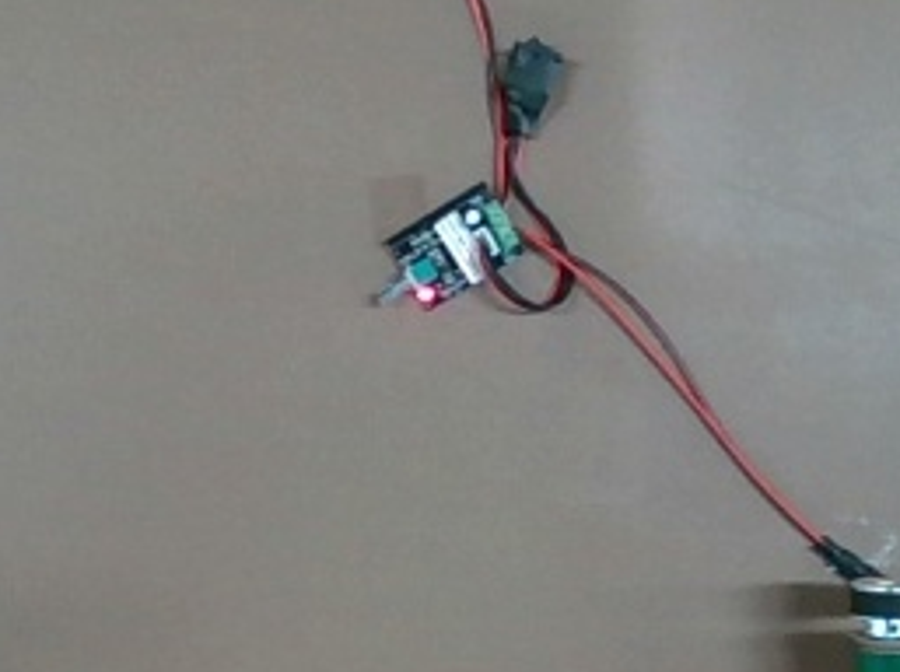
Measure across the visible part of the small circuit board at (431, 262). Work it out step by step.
Real span ≈ 6.1 cm
Opposite edges: (383, 291), (507, 217)
Span in the image = sqrt((507 - 383)^2 + (291 - 217)^2) = 144 px
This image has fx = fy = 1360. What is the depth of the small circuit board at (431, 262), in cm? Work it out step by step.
Depth = focal length * real span / span in the image = 1360 * 6.1 / 144 = 57.6 cm
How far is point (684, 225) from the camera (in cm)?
58.3
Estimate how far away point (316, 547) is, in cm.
59.9
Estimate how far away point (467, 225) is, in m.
0.573
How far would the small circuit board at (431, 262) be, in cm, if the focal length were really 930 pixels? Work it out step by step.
Depth = focal length * real span / span in the image = 930 * 6.1 / 144 = 39.4 cm
